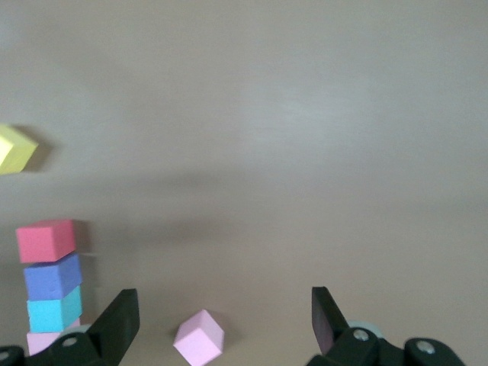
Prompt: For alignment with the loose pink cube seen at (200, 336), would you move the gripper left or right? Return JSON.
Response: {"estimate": "left"}

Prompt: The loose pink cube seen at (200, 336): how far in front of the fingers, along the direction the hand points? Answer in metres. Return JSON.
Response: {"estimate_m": 0.320}

